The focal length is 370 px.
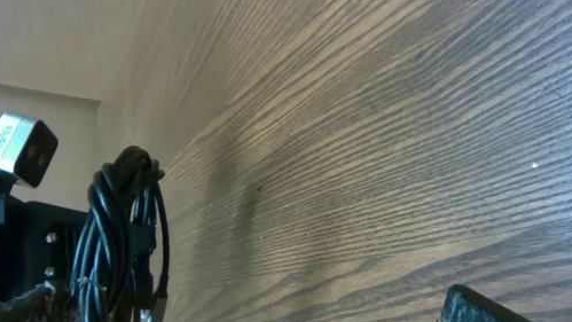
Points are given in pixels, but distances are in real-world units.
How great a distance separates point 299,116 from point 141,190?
0.387 ft

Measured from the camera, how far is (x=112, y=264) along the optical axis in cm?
17.9

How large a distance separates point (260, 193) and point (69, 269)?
14.4cm

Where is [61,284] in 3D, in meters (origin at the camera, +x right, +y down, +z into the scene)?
(-0.136, 0.075, 0.215)

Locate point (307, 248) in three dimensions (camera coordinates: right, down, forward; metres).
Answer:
(0.014, 0.058, 0.247)

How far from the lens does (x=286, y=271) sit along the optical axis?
264 millimetres

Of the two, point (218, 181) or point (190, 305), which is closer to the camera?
point (218, 181)

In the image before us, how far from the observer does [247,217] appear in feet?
1.023

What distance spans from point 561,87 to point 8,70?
1.016 m

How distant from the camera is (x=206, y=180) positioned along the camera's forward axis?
1.252 ft

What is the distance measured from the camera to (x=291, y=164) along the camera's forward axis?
0.267 meters

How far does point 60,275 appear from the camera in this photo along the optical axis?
0.717ft

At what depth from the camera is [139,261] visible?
233 millimetres

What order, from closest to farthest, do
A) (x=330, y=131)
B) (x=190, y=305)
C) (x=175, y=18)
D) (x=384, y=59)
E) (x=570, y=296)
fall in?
1. (x=570, y=296)
2. (x=384, y=59)
3. (x=330, y=131)
4. (x=190, y=305)
5. (x=175, y=18)

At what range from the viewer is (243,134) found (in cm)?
32.6

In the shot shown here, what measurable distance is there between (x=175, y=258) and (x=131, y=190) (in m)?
0.265

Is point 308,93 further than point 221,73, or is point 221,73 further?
point 221,73

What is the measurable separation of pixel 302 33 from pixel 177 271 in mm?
314

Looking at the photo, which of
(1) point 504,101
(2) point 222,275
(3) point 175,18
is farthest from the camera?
(3) point 175,18

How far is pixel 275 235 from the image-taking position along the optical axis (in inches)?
10.93

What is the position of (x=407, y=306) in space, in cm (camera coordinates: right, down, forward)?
(5.9, 7.1, 18.4)

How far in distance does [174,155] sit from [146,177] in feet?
0.814

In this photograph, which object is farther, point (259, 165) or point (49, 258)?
point (259, 165)
